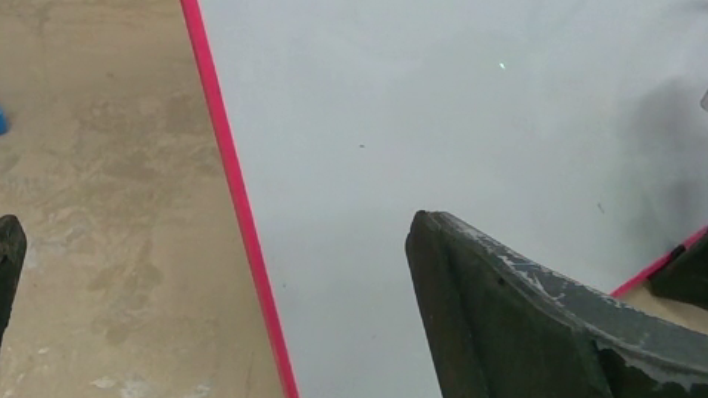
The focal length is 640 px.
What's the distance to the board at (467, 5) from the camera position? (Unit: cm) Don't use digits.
Thirty-two centimetres.
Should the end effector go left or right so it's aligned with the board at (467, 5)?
Right.
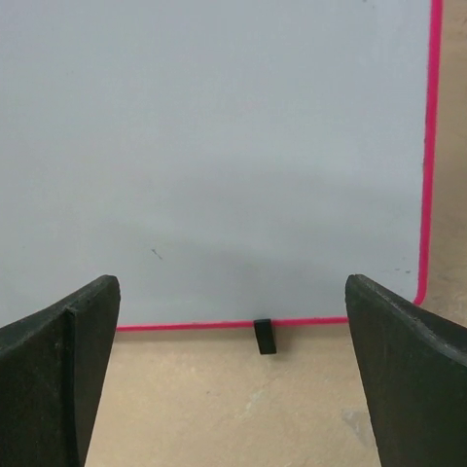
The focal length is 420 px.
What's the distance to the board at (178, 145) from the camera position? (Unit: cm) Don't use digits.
Twenty-six centimetres.
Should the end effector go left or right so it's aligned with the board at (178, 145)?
Left.
